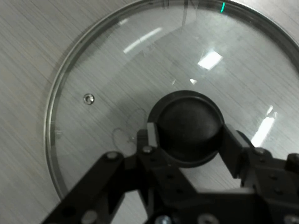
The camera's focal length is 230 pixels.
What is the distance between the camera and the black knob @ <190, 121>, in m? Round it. 0.16 m
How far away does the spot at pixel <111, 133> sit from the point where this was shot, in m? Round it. 0.21 m
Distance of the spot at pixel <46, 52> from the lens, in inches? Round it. 9 in
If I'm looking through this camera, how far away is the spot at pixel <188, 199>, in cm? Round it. 8 cm
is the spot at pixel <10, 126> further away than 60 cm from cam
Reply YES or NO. NO
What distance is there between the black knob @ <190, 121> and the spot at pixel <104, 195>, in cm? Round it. 8 cm
